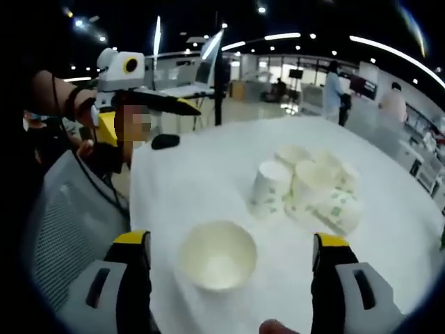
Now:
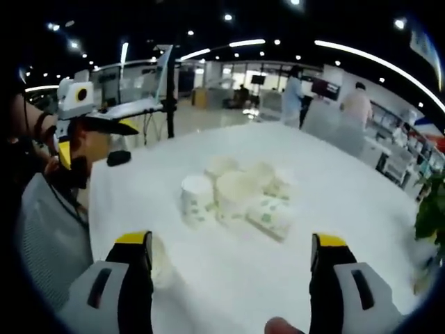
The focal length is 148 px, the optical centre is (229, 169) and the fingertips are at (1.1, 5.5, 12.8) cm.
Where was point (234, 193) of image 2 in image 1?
[314, 182]
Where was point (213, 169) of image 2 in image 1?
[286, 156]
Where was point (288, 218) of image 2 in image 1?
[356, 213]
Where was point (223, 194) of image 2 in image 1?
[305, 182]
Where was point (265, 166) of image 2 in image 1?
[331, 158]
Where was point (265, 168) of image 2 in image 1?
[330, 160]
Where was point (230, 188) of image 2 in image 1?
[309, 177]
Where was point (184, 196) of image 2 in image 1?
[259, 183]
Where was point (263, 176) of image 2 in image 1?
[332, 168]
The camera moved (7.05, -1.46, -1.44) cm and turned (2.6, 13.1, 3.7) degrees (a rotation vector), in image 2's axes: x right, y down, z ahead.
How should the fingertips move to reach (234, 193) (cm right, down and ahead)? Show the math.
Match in image 1: (314, 182)
Lens distortion: too large to triangulate
Estimated depth ≈ 22.5 cm
Right of the camera ≈ 0.7 cm
Down from the camera ≈ 3.8 cm
Offset = (right, down, depth) − fingertips = (0.7, 3.8, 22.5) − (1.1, 5.5, 12.8) = (-0.4, -1.7, 9.7) cm
Between the fingers? no
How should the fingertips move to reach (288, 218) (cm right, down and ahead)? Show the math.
Match in image 1: (356, 213)
Lens distortion: too large to triangulate
Estimated depth ≈ 21.7 cm
Right of the camera ≈ 9.5 cm
Down from the camera ≈ 8.1 cm
Offset = (right, down, depth) − fingertips = (9.5, 8.1, 21.7) − (1.1, 5.5, 12.8) = (8.4, 2.6, 8.9) cm
Between the fingers? no
